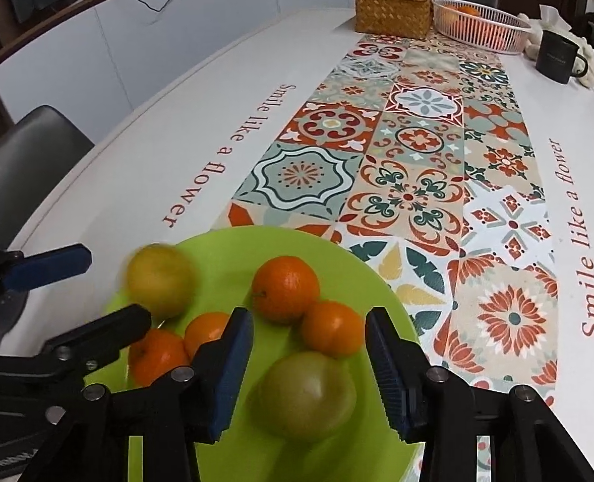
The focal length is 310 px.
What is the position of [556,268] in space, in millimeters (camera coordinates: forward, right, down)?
(190, 214, 25)

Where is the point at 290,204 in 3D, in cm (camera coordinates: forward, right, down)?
(26.5, -0.6, -3.1)

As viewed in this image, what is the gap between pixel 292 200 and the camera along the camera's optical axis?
0.266 m

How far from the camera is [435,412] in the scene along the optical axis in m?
0.066

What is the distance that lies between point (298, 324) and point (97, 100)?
99.6cm

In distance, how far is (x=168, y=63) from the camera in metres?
0.963

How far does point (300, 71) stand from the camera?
44.0cm

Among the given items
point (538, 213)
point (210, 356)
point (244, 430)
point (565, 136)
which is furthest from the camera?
point (565, 136)

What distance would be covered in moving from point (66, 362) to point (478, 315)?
230mm

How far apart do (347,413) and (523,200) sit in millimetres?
248

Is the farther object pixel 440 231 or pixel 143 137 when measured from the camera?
pixel 143 137

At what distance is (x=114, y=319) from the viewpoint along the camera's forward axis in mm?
111

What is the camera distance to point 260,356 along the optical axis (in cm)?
18.3

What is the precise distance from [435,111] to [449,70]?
0.541 ft

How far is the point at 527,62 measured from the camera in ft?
1.493

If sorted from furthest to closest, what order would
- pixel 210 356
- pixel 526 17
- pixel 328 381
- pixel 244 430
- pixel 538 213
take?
pixel 526 17 → pixel 538 213 → pixel 244 430 → pixel 328 381 → pixel 210 356

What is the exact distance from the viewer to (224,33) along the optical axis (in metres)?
1.158

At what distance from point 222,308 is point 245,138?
0.207 metres

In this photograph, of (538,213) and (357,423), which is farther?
(538,213)

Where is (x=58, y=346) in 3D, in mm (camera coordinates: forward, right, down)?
(85, -88, 39)

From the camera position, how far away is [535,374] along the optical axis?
0.148m

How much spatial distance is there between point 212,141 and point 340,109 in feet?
0.518

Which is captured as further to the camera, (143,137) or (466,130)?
(143,137)
